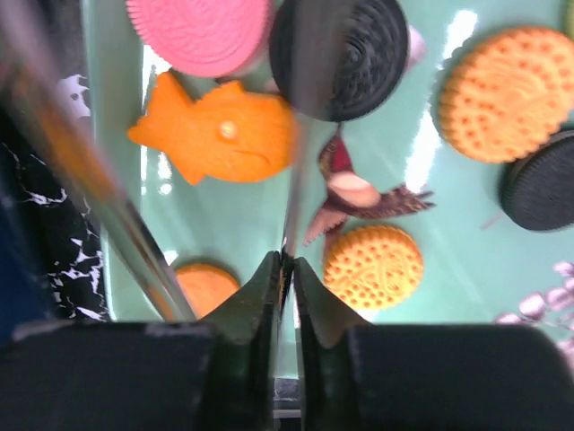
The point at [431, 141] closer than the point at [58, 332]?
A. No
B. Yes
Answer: A
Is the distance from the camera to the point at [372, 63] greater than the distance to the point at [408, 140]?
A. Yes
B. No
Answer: B
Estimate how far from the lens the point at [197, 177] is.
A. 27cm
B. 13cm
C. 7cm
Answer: B
